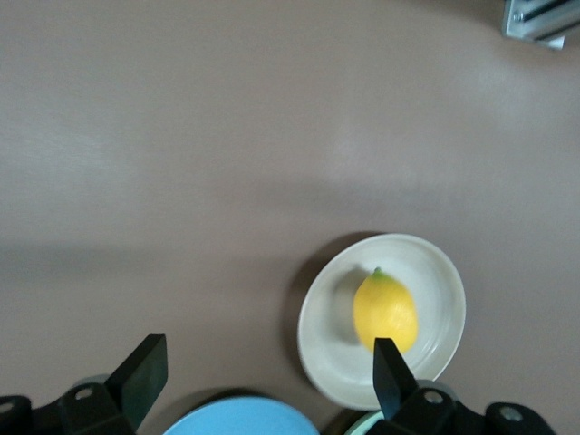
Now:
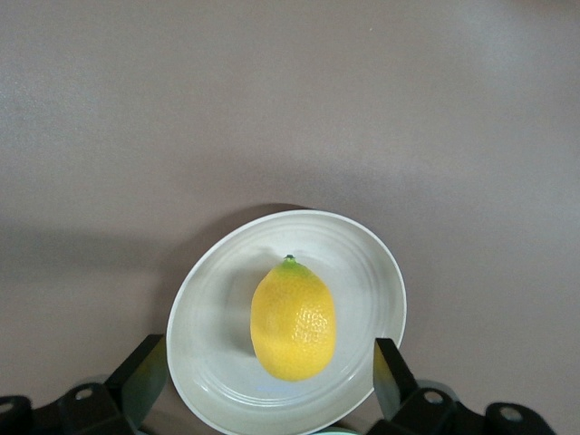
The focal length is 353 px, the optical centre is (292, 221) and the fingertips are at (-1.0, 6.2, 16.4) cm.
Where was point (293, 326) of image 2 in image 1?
[389, 317]
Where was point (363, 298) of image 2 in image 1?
[430, 295]
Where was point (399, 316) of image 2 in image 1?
[460, 308]
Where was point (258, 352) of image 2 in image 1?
[365, 338]
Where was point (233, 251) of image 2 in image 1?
[336, 268]
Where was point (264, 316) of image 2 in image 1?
[367, 311]
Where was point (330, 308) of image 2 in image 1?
[412, 303]
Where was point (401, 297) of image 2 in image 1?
[460, 293]
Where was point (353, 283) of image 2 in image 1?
[422, 284]
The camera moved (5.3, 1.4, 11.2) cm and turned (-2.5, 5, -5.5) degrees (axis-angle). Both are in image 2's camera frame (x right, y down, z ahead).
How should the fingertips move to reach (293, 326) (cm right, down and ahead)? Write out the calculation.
Match in image 1: (389, 317)
Lens distortion: small
Corrected for the turn = (389, 317) rotated by (2.5, -5, 5.5) degrees = (347, 306)
Parallax in x = 347 - 293 = 54 px
Pixels from centre = 347 - 292 = 55 px
Depth = (focal length · move right - pixels from centre · move ahead) / parallax = (353 · 5.3 - 55 · 11.2) / 54 = (1870.9 - 616) / 54 = 1254.9 / 54 = 23.2 cm
Right of the camera = (x - centre x) · depth / focal length = (293 - 292) · 23.2 / 353 = 0.1 cm
Down from the camera = (y - centre y) · depth / focal length = (326 - 221) · 23.2 / 353 = 6.9 cm
From the fingertips = (right, down, depth) - fingertips = (0.1, 6.9, 23.2) - (-1.0, 6.2, 16.4) = (1.1, 0.7, 6.8) cm
Between the fingers? no
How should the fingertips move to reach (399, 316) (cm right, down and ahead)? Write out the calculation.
Match in image 1: (460, 308)
Lens distortion: small, but the parallax is too slight for a reliable depth
Depth ≈ 30.4 cm
Right of the camera = (x - centre x) · depth / focal length = (399 - 292) · 30.4 / 353 = 9.2 cm
Down from the camera = (y - centre y) · depth / focal length = (316 - 221) · 30.4 / 353 = 8.2 cm
From the fingertips = (right, down, depth) - fingertips = (9.2, 8.2, 30.4) - (-1.0, 6.2, 16.4) = (10.2, 2.0, 14.0) cm
Between the fingers? no
